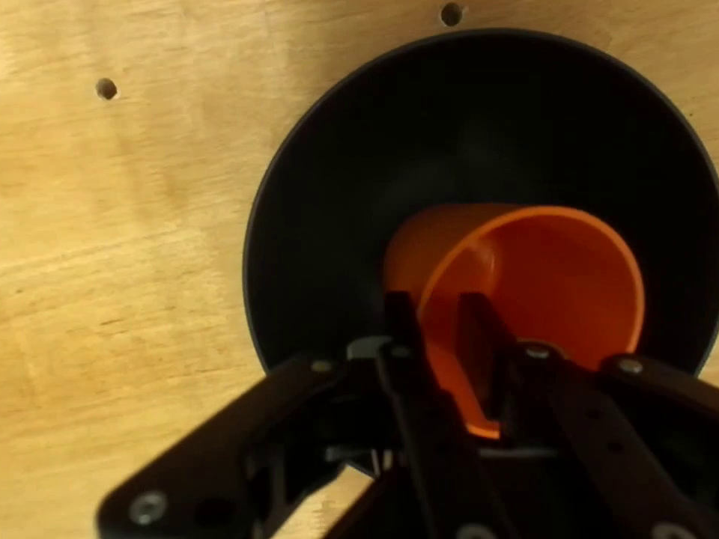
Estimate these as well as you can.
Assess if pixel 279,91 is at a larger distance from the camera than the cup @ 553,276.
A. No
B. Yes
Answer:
B. Yes
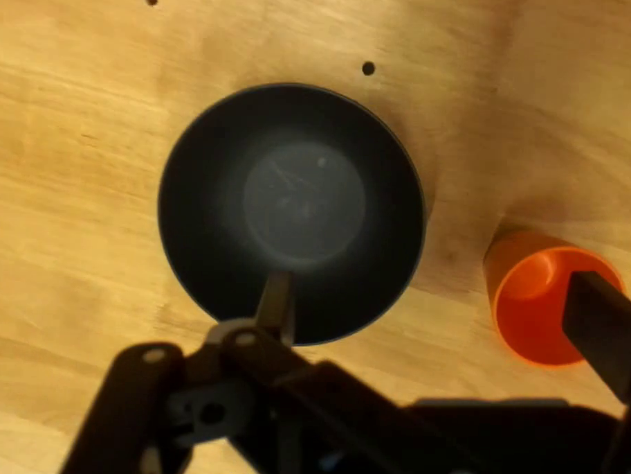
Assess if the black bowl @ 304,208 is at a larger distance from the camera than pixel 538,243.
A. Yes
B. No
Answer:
A. Yes
